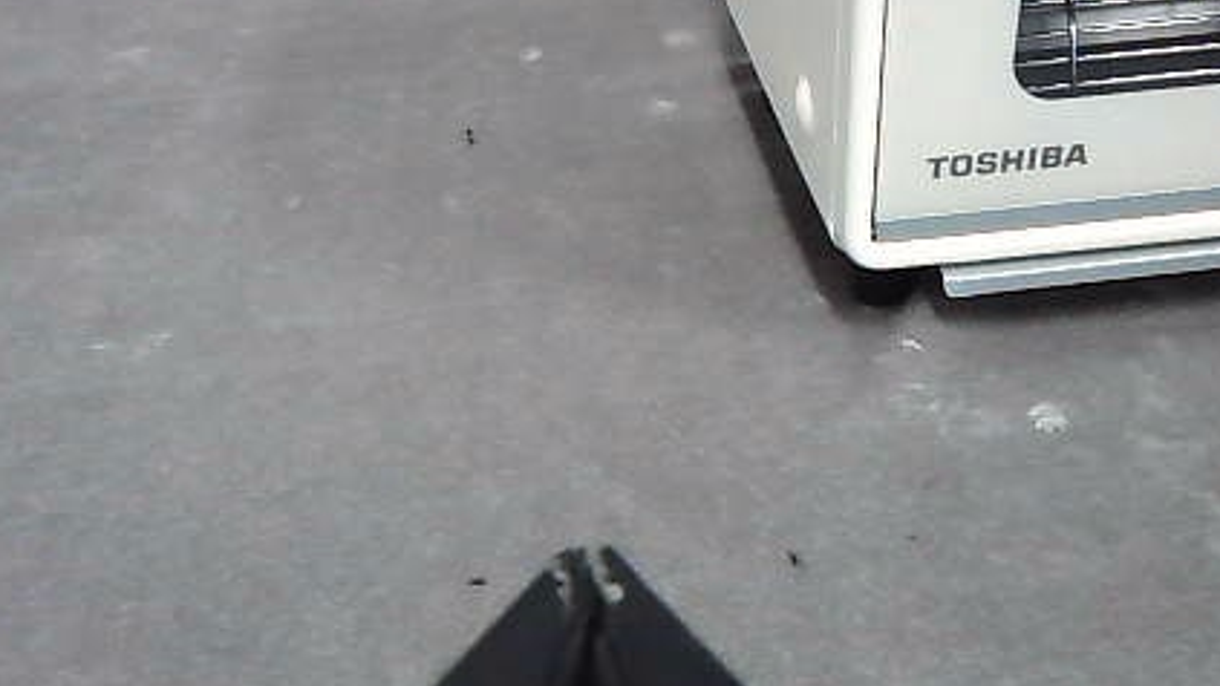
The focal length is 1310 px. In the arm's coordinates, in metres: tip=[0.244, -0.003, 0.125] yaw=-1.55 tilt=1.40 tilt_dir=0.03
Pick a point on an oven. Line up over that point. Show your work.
Oven: pixel (1189, 33)
Going straight down, the gripper lands: below the picture
Error right in the picture ≈ 0.147 m
Error up in the picture ≈ 0.223 m
Picture right, in the arm's axes = (cos(yaw), sin(yaw)) = (cos(-1.55), sin(-1.55)) = (0.021, -1.000)
Picture up, in the arm's axes = (-sin(yaw), cos(yaw)) = (1.000, 0.021)
Move = error right × picture right + error up × picture up = 0.147 × (0.021, -1.000) + 0.223 × (1.000, 0.021) = (0.226, -0.142) m
Target = tip + move = (0.244, -0.003) + (0.226, -0.142) = (0.470, -0.145) m
Length of the move = √(0.226² + (-0.142)²) = 0.267 m
Lined up already (within 0.02 m)? 0.267 ≥ 0.02, so no
